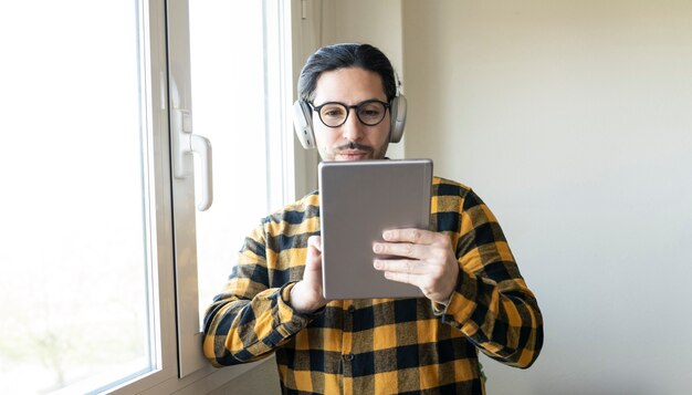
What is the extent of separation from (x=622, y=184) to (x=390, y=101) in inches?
41.9

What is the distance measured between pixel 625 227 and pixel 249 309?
1.33 metres

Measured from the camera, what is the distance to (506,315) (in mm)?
1094

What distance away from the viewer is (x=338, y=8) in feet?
7.28

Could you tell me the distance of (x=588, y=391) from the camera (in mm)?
2088

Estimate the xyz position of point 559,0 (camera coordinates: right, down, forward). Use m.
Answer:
(0.67, -0.62, 2.09)

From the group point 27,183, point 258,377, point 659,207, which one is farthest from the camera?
point 659,207

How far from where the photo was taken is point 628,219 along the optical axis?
2.03 meters

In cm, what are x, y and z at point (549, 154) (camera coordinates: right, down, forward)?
(64, -14, 210)

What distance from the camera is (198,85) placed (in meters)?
1.42

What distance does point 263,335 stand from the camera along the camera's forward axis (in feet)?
3.83

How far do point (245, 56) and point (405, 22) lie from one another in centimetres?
74

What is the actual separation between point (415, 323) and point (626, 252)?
43.5 inches

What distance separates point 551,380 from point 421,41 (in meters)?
1.18

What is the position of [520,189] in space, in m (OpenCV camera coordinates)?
(0.56, -0.02, 2.14)

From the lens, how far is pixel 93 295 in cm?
108

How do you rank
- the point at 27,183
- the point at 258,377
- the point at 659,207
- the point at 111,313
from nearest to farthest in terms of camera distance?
the point at 27,183 < the point at 111,313 < the point at 258,377 < the point at 659,207

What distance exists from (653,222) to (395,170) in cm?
139

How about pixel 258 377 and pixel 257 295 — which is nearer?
pixel 257 295

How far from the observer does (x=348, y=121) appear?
1.22 m

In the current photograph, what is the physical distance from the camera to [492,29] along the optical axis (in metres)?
2.16

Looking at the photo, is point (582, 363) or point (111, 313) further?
point (582, 363)

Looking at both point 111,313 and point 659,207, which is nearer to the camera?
point 111,313
